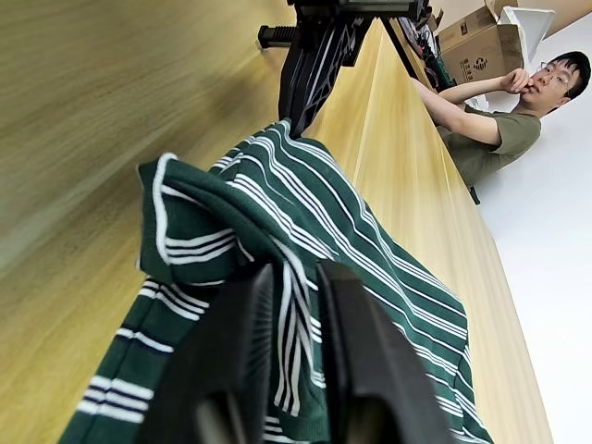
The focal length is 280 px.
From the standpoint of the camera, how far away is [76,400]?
0.089 m

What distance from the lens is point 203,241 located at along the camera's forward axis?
0.353ft

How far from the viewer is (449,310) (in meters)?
0.299

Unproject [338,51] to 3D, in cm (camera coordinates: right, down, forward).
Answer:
(3.1, -13.9, 20.8)

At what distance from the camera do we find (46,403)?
0.083 meters

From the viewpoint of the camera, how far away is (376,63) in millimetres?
542

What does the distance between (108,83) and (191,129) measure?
0.041m

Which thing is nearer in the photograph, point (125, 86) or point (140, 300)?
point (140, 300)

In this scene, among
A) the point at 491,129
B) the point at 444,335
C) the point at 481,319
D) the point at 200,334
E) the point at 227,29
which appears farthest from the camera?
the point at 491,129

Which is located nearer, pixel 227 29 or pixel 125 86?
pixel 125 86

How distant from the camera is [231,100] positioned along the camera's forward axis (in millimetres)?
193

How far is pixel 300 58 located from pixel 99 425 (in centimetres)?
22.5

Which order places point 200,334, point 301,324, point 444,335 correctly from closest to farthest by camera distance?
1. point 200,334
2. point 301,324
3. point 444,335

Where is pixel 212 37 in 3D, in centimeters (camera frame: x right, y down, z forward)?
(-6.0, -14.3, 20.0)

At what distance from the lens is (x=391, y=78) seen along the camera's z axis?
1.950 ft

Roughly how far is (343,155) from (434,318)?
186 mm

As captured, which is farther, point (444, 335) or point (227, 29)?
point (444, 335)

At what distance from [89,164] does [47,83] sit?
0.037 m

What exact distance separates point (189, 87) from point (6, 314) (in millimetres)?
143

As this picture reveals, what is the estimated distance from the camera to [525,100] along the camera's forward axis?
1.018 m

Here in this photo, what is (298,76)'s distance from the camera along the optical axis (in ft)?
0.646

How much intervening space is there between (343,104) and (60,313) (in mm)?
338

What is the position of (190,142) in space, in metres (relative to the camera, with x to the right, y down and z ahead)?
(-0.058, -0.053, 0.154)
